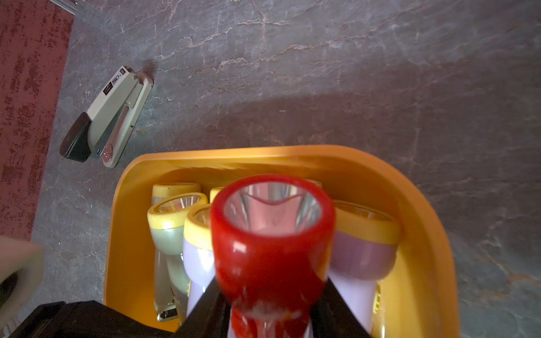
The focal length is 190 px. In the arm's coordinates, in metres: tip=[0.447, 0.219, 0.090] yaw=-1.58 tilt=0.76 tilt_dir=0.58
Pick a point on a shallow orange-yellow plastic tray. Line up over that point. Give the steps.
Shallow orange-yellow plastic tray: at (427, 318)
Where the gripper would land: (268, 273)
Error right in the picture ~ 0.066 m
Error up in the picture ~ -0.013 m
Picture right, in the arm's axes = (cos(yaw), sin(yaw)) = (cos(-1.58), sin(-1.58)) = (-0.009, -1.000)
Picture up, in the arm's axes = (-sin(yaw), cos(yaw)) = (1.000, -0.009)
Move = error right * picture right + error up * picture up = 0.066 * (-0.009, -1.000) + (-0.013) * (1.000, -0.009) = (-0.014, -0.066) m
Goal = tip + move = (0.447, 0.219) + (-0.014, -0.066) = (0.433, 0.153) m
Length of the move = sqrt((-0.014)**2 + (-0.066)**2) = 0.067 m
Lined up already (within 0.02 m)? 0.067 >= 0.02, so no
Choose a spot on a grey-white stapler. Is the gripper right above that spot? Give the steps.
Grey-white stapler: at (98, 134)
Where the gripper would land: (268, 273)
Error right in the picture ~ -0.288 m
Error up in the picture ~ 0.114 m
Picture right, in the arm's axes = (cos(yaw), sin(yaw)) = (cos(-1.58), sin(-1.58)) = (-0.009, -1.000)
Picture up, in the arm's axes = (-sin(yaw), cos(yaw)) = (1.000, -0.009)
Move = error right * picture right + error up * picture up = -0.288 * (-0.009, -1.000) + 0.114 * (1.000, -0.009) = (0.117, 0.287) m
Goal = tip + move = (0.447, 0.219) + (0.117, 0.287) = (0.564, 0.506) m
Length of the move = sqrt(0.117**2 + 0.287**2) = 0.310 m
Lined up (within 0.02 m)? 0.310 >= 0.02, so no
